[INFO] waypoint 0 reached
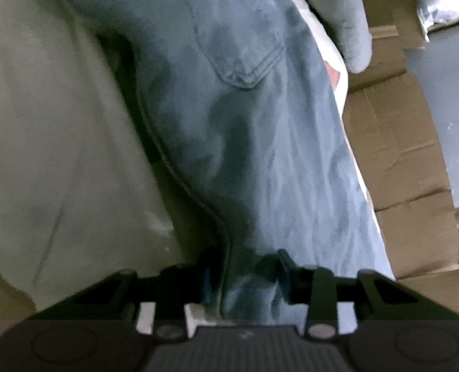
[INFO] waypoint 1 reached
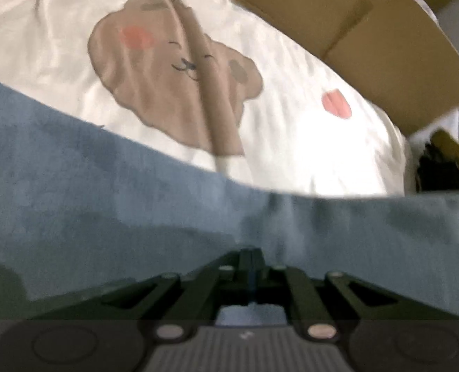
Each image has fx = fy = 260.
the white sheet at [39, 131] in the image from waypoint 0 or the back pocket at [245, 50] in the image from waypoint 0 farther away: The back pocket
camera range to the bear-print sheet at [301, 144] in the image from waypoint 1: 24.0 centimeters
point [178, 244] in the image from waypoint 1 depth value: 14.1 centimeters
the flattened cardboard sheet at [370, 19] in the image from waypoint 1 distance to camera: 29.9 centimeters
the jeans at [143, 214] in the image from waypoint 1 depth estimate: 14.0 centimeters
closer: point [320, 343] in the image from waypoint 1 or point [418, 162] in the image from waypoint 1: Point [320, 343] in the image from waypoint 1
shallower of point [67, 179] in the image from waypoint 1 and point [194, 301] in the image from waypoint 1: Point [194, 301] in the image from waypoint 1
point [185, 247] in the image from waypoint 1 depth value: 14.2 centimeters
